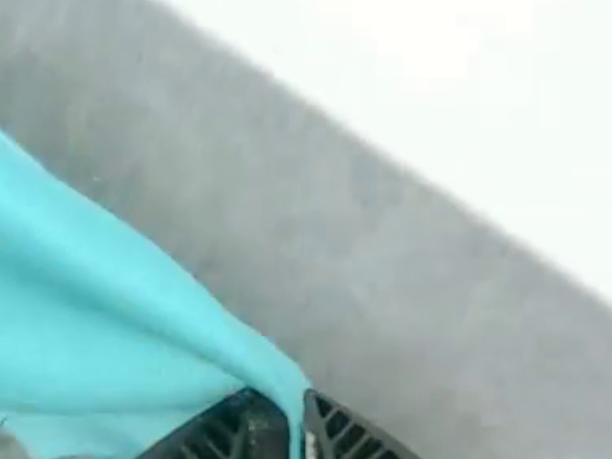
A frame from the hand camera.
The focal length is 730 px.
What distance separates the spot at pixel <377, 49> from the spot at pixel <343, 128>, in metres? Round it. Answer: 0.06 metres
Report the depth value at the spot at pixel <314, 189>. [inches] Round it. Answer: 19 inches
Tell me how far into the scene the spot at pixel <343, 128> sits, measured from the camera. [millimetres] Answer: 511 millimetres
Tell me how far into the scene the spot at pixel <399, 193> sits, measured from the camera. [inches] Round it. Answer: 20 inches
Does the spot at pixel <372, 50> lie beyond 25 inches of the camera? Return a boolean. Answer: false
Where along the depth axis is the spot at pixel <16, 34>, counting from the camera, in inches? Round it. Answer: 18 inches
